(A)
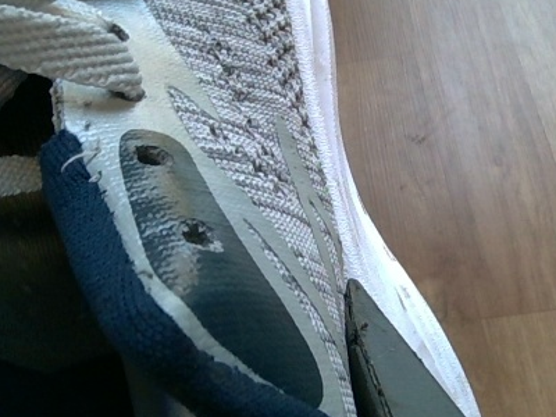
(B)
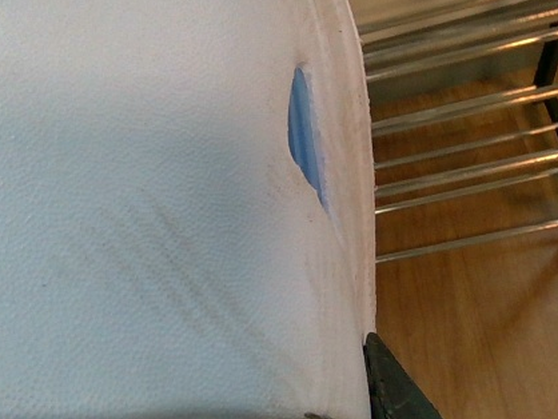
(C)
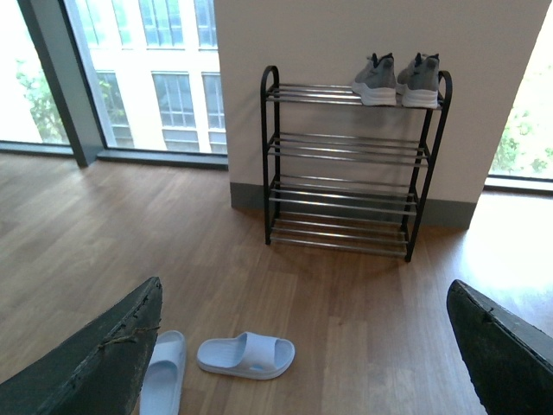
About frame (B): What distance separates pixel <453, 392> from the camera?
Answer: 51.5 cm.
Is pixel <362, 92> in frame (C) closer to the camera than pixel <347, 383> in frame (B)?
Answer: No.
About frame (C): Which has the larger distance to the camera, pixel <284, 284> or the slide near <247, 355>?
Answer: Pixel <284, 284>.
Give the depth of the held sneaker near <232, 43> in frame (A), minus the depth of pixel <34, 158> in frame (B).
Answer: 3.6 cm.
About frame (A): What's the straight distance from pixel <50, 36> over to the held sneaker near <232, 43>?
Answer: 3.4 cm.
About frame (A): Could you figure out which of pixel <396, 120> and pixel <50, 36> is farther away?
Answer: Pixel <396, 120>.
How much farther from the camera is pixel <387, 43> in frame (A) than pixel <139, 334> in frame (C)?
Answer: 54.9 cm.
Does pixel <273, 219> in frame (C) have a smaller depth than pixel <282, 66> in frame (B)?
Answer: No.
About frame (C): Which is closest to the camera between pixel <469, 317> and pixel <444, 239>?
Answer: Pixel <469, 317>.
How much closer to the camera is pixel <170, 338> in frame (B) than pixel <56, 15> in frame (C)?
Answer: 139.1 cm.
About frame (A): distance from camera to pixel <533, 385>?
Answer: 48.5 cm.
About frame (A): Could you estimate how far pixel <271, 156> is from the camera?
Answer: 9.0 cm.
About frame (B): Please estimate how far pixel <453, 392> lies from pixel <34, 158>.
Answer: 52.9 cm.
